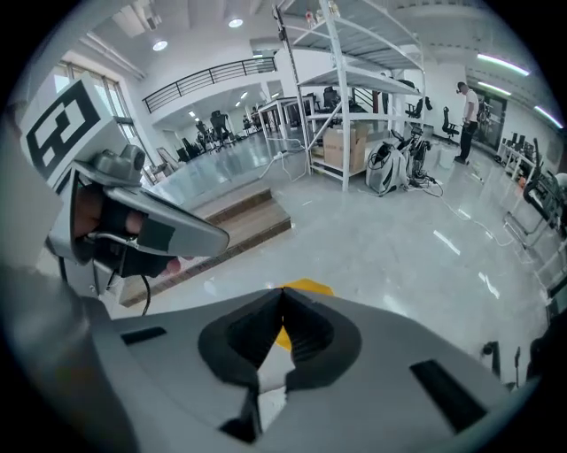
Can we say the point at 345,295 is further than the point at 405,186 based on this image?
No

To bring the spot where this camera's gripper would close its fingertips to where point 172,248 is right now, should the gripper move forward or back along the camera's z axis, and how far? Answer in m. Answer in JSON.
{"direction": "back", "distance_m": 0.023}

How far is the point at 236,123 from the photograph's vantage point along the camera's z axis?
15.808 ft

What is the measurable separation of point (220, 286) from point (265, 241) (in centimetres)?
43.9

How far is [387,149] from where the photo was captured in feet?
3.001

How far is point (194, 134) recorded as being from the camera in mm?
4605

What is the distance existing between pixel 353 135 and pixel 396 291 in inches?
43.48

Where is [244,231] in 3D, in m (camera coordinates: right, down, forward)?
(-0.291, 0.053, 0.962)

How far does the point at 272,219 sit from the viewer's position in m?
0.982

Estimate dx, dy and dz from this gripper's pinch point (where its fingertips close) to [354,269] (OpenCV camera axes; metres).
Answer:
(0.406, 0.201, 0.568)

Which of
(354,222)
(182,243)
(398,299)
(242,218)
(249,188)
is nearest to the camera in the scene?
(182,243)

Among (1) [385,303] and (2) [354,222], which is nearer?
(1) [385,303]

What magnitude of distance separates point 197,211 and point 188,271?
57.9cm

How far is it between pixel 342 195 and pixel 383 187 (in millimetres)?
379

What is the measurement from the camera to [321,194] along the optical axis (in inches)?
49.73

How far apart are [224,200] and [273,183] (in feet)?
1.930

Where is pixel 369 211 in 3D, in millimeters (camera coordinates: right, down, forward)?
(694, -106, 962)

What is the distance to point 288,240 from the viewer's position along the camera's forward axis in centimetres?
94.2

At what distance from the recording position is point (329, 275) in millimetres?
690

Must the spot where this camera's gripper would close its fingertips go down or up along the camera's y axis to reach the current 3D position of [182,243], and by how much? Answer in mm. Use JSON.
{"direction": "up", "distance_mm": 38}

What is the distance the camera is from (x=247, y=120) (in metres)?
4.903

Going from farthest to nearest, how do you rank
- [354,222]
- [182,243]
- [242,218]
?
[242,218] → [354,222] → [182,243]

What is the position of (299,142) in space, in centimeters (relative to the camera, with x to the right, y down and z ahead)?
(25.0, -131.6, 195.4)

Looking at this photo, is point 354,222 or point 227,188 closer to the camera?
point 354,222

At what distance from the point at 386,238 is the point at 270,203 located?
0.926 metres

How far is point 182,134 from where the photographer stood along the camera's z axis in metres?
4.386

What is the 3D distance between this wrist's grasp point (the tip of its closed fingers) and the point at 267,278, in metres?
0.715
